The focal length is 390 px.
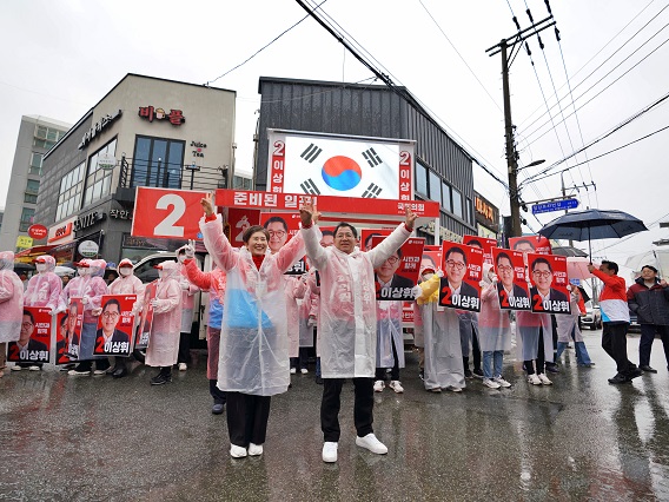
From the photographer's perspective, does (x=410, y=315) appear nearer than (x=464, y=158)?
Yes

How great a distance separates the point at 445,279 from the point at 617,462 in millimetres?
2577

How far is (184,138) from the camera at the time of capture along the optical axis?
1675 centimetres

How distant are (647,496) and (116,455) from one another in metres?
3.52

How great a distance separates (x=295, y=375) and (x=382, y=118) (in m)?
12.7

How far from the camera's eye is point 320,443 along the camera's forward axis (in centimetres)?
317

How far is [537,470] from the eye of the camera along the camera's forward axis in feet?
9.09

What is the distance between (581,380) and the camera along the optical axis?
21.1 feet

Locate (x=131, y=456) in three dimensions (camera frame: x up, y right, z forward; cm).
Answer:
(-150, -148, 278)

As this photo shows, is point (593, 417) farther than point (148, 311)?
No

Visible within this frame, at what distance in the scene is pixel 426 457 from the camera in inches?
115

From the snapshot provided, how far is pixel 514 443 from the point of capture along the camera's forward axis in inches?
130

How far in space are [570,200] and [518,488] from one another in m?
13.1

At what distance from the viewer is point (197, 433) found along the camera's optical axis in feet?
11.0

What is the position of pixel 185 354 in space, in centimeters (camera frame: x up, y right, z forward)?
(-180, -261, 672)

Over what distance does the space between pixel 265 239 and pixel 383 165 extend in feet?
22.6

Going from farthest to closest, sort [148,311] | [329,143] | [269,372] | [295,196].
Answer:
[329,143], [295,196], [148,311], [269,372]

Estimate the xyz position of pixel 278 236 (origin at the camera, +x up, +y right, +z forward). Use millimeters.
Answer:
(176, -665, 4576)

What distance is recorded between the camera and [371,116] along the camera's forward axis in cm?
1608

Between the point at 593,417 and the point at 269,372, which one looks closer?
the point at 269,372

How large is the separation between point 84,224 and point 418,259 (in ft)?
55.9

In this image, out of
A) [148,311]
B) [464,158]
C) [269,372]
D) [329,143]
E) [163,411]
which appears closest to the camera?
[269,372]

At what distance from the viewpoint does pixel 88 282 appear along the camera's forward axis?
6.36 m
